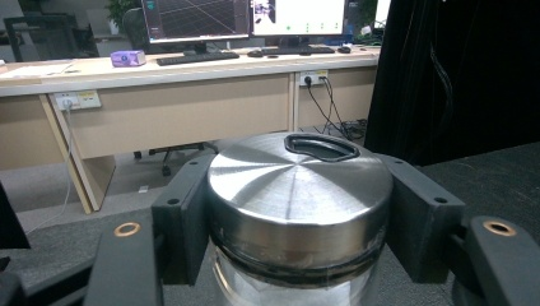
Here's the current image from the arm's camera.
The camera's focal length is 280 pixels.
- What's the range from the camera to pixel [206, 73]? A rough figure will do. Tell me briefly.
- The depth of pixel [206, 73] is 1.4 m.
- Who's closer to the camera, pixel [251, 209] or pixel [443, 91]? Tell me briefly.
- From the camera's viewpoint, the closer of pixel [251, 209] and pixel [443, 91] is pixel [251, 209].
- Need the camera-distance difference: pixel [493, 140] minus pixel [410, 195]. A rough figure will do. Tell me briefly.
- Pixel [493, 140] sits deeper in the scene than pixel [410, 195], by 1.2 m.
